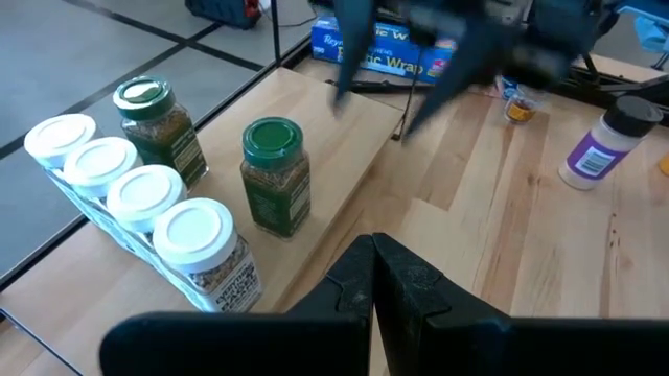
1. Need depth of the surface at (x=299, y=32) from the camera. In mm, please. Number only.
2266
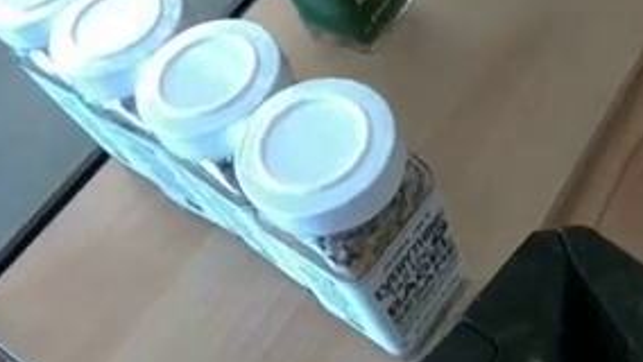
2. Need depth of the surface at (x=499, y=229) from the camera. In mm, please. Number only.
287
